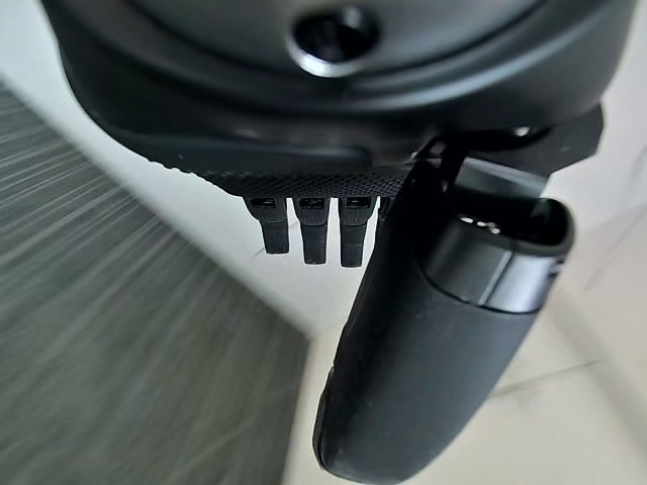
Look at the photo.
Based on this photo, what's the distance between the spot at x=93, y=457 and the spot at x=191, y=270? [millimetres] 421 mm
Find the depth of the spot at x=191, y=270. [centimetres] 80.6 cm
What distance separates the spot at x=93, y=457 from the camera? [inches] 20.3 in
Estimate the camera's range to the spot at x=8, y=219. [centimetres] 56.7 cm
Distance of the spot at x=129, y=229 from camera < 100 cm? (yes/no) yes
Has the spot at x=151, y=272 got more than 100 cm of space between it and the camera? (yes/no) no
